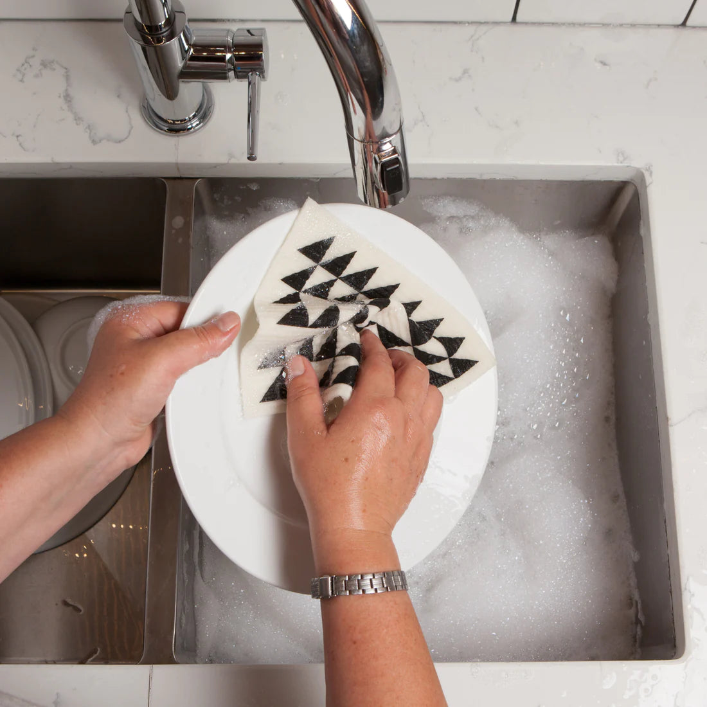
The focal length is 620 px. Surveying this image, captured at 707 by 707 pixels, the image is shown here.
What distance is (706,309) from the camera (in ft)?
2.06

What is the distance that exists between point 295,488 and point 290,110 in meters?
0.41

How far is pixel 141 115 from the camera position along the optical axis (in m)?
0.67

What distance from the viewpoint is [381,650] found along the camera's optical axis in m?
0.41

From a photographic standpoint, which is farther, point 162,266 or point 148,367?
point 162,266

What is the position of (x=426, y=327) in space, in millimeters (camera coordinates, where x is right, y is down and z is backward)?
(68, -24, -577)

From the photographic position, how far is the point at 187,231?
685mm

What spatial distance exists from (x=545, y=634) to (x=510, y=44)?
2.13ft

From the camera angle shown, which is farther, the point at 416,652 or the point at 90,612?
the point at 90,612

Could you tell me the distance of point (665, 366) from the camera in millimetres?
616

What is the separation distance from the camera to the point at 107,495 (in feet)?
2.49

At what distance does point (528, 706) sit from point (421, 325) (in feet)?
1.14

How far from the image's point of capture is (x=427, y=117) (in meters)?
0.68

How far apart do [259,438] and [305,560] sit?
11 centimetres

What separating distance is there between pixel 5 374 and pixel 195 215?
28 cm

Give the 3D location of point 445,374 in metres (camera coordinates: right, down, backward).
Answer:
(0.08, 0.02, -0.57)

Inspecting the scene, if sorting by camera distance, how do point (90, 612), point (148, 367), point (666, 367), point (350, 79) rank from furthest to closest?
1. point (90, 612)
2. point (666, 367)
3. point (148, 367)
4. point (350, 79)

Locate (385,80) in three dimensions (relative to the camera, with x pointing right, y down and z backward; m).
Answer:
(0.02, -0.17, -0.37)

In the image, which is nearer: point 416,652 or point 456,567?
point 416,652

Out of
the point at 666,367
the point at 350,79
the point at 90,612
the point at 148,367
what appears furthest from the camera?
the point at 90,612

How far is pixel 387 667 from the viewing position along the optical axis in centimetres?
41

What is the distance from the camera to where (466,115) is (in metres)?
0.68

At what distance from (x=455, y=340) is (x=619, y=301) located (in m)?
0.27
